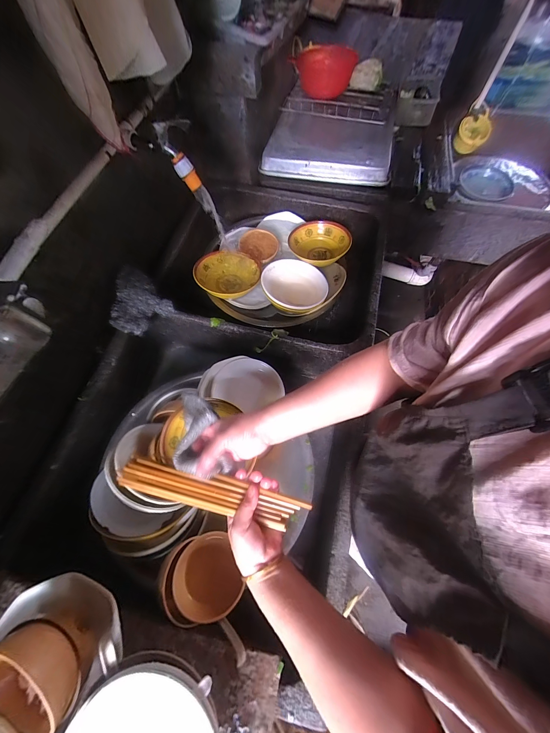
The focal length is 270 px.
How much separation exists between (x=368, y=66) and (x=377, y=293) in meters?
0.801

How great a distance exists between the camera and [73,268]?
530 millimetres

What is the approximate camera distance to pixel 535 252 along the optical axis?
19.2 centimetres

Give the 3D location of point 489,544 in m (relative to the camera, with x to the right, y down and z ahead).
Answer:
(0.153, 0.126, 0.195)

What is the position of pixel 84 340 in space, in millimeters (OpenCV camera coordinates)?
(-392, -53, 563)

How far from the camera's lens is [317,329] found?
846mm

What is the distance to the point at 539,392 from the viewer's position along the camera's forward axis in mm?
171

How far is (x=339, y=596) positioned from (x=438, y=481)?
1.025 ft

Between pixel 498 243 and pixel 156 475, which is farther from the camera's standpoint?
pixel 498 243

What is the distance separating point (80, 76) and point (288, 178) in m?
0.583

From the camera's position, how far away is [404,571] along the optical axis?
0.252 meters

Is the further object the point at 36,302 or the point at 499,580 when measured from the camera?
the point at 36,302

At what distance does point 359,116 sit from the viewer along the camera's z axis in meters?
0.901

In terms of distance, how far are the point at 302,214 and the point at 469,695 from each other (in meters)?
0.952

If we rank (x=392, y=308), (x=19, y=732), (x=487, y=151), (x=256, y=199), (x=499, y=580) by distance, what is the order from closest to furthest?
(x=499, y=580) → (x=19, y=732) → (x=256, y=199) → (x=487, y=151) → (x=392, y=308)

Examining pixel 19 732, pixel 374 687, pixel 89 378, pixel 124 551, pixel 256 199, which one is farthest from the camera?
pixel 256 199

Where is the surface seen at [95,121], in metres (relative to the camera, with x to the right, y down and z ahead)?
(-0.278, -0.380, 0.424)

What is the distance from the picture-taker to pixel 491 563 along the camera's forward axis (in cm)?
18.9

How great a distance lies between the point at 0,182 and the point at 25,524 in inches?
22.04

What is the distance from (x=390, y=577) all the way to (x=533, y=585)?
148mm

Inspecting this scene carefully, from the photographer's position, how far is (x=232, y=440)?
0.365m

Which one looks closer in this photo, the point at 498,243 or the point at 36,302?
the point at 36,302

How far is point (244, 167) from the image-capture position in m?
0.825
